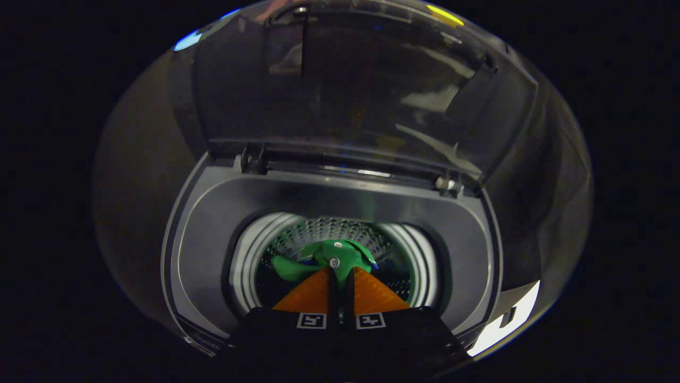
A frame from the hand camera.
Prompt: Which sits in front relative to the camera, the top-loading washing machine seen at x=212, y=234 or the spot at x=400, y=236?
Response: top-loading washing machine seen at x=212, y=234

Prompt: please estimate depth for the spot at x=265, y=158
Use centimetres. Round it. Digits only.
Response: 15

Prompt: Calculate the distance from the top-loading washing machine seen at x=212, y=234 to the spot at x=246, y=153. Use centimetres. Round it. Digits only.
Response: 10

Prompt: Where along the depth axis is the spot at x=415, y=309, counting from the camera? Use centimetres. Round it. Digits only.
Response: 7

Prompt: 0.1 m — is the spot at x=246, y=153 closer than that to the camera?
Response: No

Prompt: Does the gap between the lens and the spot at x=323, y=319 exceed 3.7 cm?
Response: Yes

